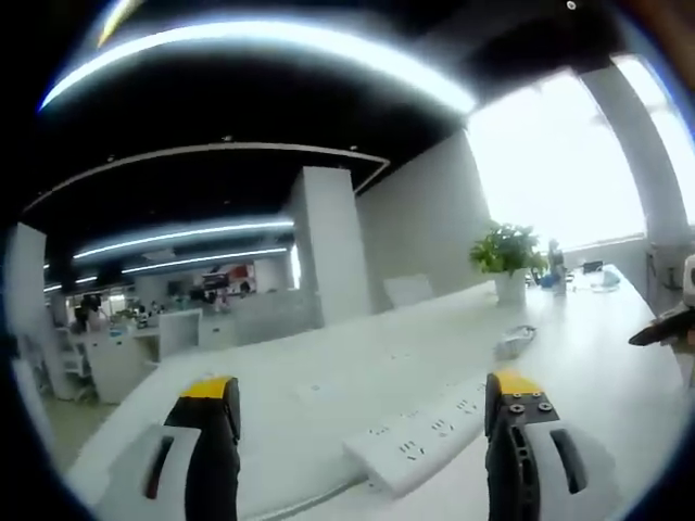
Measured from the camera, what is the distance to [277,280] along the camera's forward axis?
14.942 feet

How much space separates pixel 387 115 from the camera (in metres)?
2.105

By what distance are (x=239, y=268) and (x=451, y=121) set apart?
431.7cm

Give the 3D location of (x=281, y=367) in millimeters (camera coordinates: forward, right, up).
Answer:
(541, -193, -248)

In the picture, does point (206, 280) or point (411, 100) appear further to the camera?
point (206, 280)

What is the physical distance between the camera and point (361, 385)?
0.393 meters

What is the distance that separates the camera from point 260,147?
2.242m

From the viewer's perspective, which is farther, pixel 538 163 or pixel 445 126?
pixel 445 126

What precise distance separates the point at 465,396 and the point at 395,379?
0.179 m

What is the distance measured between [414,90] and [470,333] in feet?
7.600

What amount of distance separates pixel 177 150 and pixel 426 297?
2.971m

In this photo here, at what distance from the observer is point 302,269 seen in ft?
10.130

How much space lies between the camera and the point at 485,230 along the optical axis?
2.024 meters

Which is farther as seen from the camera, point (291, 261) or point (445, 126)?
point (291, 261)

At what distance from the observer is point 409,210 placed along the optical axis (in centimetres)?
286.7

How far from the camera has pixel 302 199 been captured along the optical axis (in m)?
2.848

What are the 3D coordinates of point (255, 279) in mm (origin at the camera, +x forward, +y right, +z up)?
(4275, -1997, -146)

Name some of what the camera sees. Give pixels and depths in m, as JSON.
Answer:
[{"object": "white power strip", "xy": [418, 433], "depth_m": 0.190}, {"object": "white desk", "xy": [325, 380], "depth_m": 0.438}, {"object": "potted plant", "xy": [506, 261], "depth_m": 0.742}]
